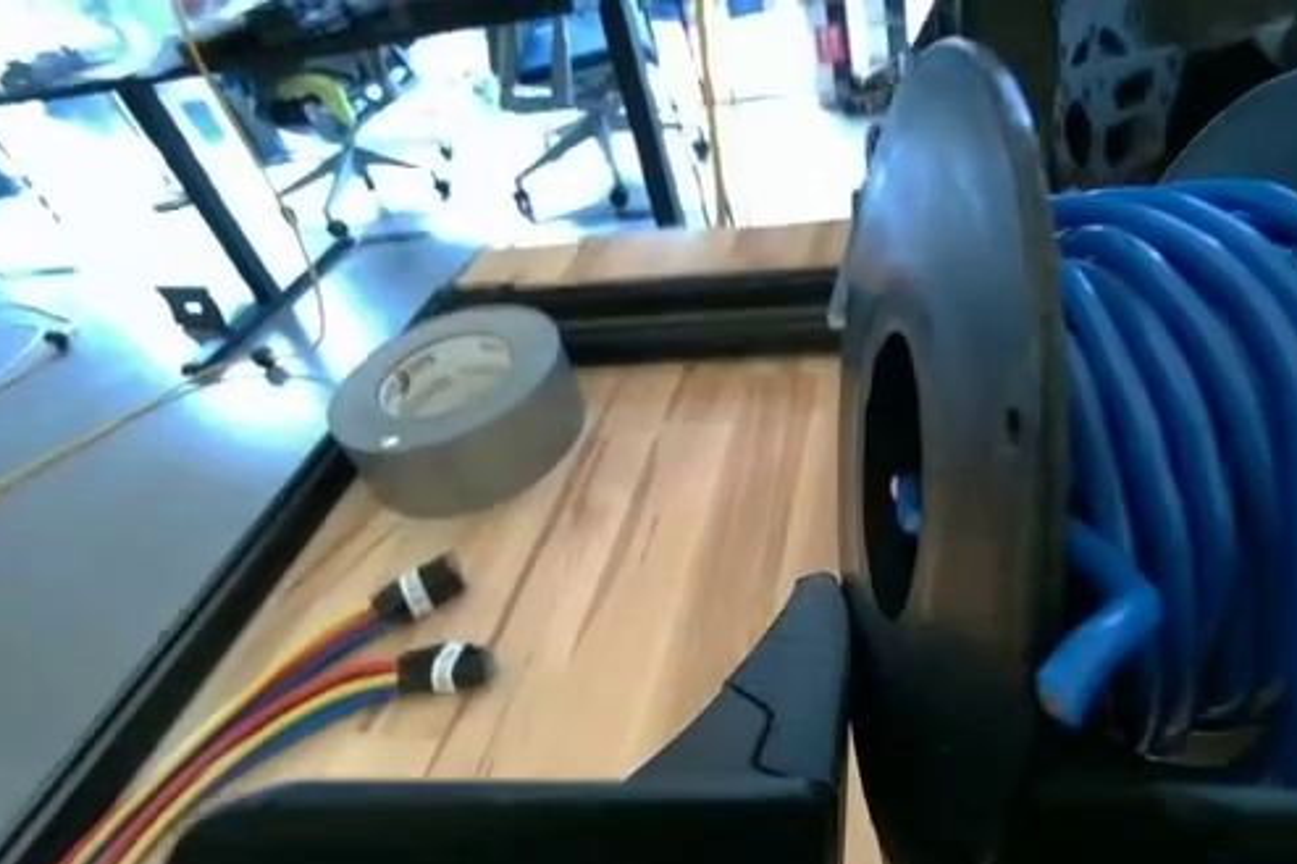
The tape roll measures 12.5 centimeters across.
Looking through the camera, the tape roll is about 45.7 centimeters away.
